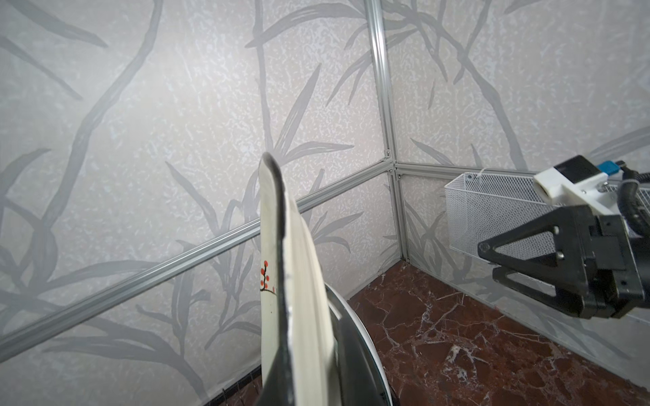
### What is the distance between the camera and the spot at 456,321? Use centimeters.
64.7 cm

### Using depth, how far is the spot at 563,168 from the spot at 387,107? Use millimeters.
570 mm

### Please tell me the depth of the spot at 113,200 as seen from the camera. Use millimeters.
470 mm

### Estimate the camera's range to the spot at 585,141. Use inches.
16.8 in

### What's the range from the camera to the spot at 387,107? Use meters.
0.758 m

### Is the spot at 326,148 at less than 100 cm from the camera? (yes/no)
Yes

